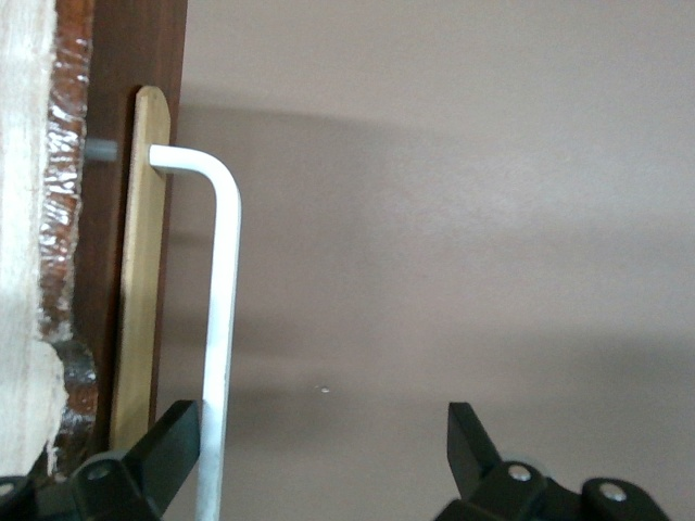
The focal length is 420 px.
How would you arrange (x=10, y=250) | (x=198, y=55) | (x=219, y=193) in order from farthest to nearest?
(x=198, y=55), (x=219, y=193), (x=10, y=250)

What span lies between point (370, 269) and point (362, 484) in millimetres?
151

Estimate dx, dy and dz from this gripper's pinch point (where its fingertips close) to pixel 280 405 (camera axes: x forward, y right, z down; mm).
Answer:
(127, -38, 35)

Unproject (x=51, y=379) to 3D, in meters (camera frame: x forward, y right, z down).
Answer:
(0.113, -0.081, 0.031)

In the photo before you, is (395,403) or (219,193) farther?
(395,403)

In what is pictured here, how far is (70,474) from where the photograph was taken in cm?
11.6

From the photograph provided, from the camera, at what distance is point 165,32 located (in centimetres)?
16.5

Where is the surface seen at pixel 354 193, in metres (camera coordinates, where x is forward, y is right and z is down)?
(0.296, 0.003, -0.050)

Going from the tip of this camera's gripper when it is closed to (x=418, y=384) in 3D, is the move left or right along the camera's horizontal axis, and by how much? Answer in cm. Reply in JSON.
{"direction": "right", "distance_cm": 5.8}

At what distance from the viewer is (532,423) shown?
300mm

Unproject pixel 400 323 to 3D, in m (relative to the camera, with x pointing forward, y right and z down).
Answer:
(0.296, 0.035, 0.041)

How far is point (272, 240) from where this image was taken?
29.2 cm

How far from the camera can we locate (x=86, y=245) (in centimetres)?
11.5

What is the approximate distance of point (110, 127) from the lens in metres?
0.12

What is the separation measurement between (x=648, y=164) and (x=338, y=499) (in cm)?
33.0

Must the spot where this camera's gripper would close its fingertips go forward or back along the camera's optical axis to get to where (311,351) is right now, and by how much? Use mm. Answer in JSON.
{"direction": "forward", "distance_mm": 129}

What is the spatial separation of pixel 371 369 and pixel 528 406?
0.12 metres

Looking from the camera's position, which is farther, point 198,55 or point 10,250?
point 198,55

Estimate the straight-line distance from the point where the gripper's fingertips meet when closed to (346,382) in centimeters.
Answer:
13.1

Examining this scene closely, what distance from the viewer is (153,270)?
6.05 inches

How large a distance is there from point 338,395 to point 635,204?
0.843 ft

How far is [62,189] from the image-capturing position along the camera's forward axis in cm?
10.8

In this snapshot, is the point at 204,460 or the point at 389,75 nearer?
the point at 204,460

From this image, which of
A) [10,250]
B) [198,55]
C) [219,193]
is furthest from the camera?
[198,55]

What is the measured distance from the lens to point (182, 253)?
0.947 ft

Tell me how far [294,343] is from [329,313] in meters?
0.03
